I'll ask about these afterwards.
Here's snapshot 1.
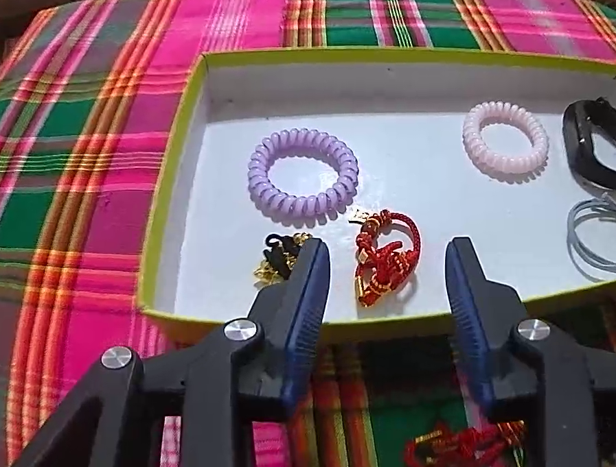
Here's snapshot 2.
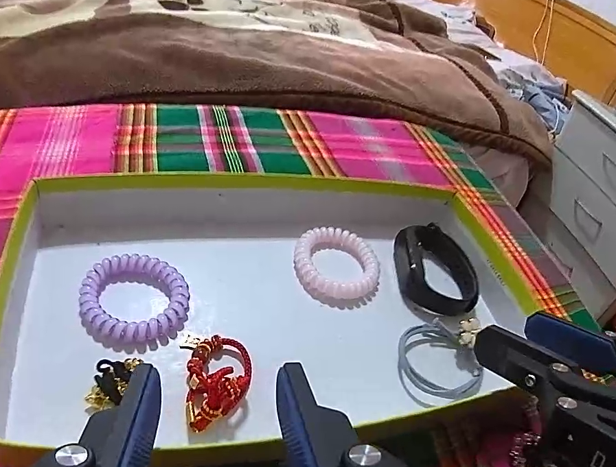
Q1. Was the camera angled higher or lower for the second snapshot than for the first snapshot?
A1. higher

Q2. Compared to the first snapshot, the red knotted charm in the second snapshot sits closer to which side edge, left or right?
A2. left

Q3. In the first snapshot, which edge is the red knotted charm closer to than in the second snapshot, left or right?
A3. right

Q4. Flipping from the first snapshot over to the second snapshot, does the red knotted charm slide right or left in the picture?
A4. left

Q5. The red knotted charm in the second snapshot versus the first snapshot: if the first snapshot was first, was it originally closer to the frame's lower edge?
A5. no

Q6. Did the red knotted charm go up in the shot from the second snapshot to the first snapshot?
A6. yes

